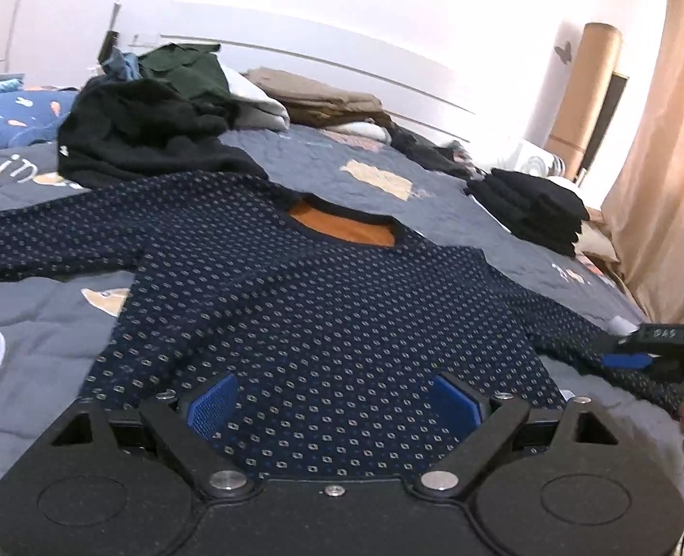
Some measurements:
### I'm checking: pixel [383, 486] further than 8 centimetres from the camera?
No.

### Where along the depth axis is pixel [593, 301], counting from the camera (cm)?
64.3 centimetres.

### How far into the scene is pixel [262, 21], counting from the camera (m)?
1.360 metres.

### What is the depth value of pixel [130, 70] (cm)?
61.0 centimetres.

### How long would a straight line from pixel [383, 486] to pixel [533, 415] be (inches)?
2.3 inches.

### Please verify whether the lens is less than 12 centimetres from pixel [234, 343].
No.

